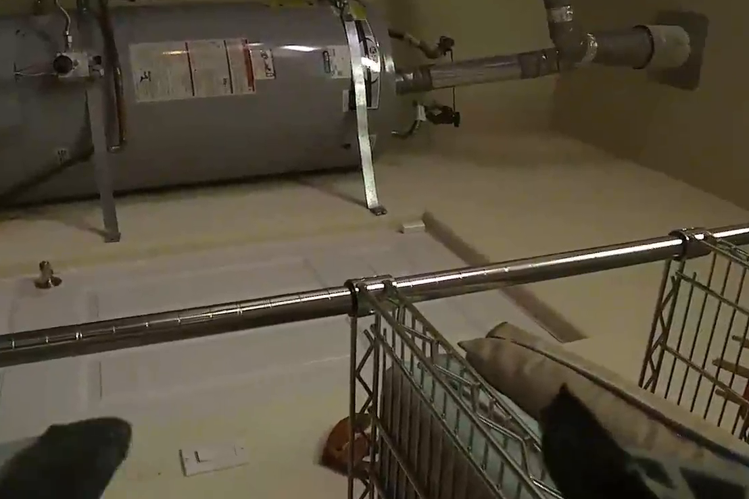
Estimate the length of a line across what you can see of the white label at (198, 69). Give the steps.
Real span ~ 37.9 cm
Opposite edges: (132, 73), (253, 66)
Apparent span = sqrt((253 - 132)**2 + (73 - 66)**2) = 121 px
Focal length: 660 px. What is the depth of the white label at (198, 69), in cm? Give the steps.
Depth = focal length * real span / apparent span = 660 * 37.9 / 121 = 206.7 cm
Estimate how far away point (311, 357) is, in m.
1.397
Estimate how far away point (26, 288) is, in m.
1.698
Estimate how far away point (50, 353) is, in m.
0.496
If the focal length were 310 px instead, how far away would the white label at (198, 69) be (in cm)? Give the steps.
Depth = focal length * real span / apparent span = 310 * 37.9 / 121 = 97.1 cm
